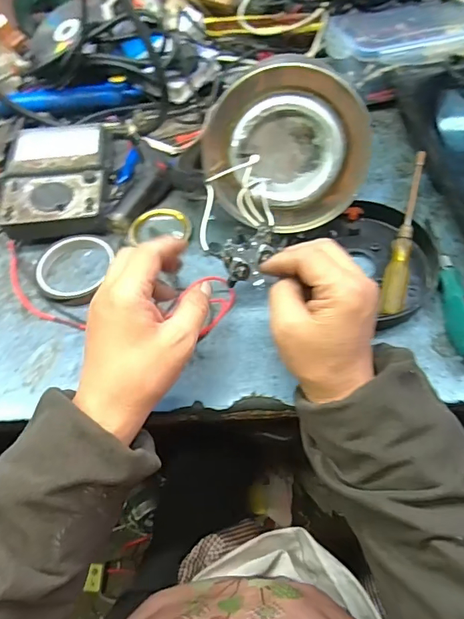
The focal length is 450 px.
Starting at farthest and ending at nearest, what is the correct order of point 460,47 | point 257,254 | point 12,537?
point 460,47 > point 257,254 > point 12,537

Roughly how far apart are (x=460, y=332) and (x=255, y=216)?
22.0cm

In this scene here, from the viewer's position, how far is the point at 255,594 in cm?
36.8

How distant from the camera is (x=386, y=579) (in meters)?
0.33

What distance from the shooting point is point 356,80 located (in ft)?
2.03

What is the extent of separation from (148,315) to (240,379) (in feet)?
0.42

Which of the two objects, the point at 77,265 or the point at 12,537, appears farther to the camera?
the point at 77,265

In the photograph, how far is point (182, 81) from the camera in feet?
1.96

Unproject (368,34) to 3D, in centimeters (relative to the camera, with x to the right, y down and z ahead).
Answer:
(19.8, -39.8, 64.8)

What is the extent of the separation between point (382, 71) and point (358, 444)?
1.717 ft

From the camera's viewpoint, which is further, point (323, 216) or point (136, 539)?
point (136, 539)

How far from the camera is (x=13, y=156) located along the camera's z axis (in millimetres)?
555

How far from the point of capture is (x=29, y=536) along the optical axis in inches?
11.48

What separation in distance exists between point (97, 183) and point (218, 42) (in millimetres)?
347

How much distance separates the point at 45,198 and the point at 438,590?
0.52m

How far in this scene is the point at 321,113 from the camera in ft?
1.31

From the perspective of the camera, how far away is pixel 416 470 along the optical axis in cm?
32.0

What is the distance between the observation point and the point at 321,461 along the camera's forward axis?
35.2cm

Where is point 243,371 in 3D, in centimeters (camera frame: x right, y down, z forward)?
(1.0, 5.8, 42.2)

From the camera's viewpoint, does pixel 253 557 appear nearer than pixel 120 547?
Yes

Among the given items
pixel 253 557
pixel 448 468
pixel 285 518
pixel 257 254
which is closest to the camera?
pixel 448 468

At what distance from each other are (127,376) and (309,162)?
0.27 metres

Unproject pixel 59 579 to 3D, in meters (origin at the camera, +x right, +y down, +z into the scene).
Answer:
(-0.114, 0.179, 0.297)
